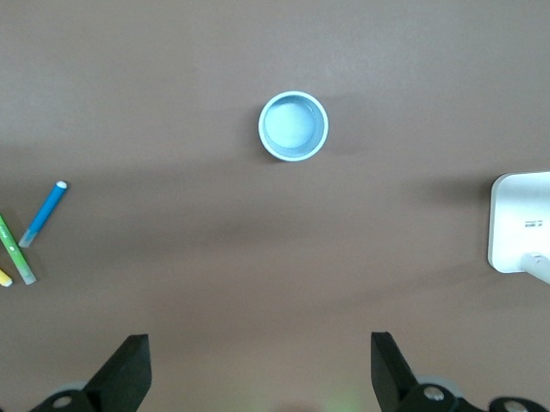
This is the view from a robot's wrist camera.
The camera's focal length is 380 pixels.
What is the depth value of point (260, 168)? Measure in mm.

Around 598 millimeters

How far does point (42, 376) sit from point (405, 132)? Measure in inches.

Around 30.7 inches

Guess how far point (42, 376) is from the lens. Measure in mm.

Around 708 millimeters

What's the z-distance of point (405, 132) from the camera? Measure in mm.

Around 576 millimeters

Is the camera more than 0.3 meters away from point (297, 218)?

Yes

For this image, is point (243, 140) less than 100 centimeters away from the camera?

Yes

